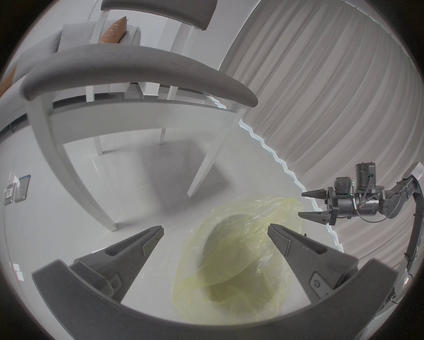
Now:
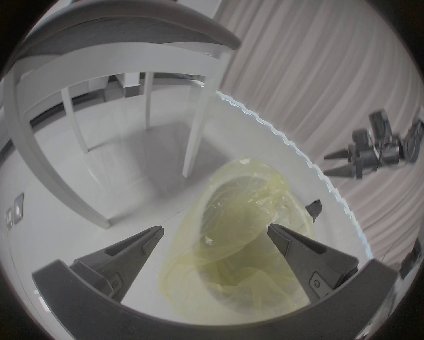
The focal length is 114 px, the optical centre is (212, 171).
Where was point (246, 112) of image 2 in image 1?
[253, 136]
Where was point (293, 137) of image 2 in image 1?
[293, 167]
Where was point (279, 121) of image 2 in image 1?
[282, 150]
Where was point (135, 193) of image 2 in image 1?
[144, 203]
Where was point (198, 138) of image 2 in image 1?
[207, 169]
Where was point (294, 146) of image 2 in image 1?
[293, 176]
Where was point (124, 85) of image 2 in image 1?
[143, 93]
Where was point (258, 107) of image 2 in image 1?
[265, 133]
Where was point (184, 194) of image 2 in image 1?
[186, 211]
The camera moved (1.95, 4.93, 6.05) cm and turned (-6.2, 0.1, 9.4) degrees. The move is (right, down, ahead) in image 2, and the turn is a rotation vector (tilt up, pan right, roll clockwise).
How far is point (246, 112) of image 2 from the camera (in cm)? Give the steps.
In image 1: (253, 136)
Lens distortion: too large to triangulate
Depth ≈ 130.8 cm
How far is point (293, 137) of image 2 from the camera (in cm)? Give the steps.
In image 1: (293, 167)
Lens distortion: too large to triangulate
Depth ≈ 108.0 cm
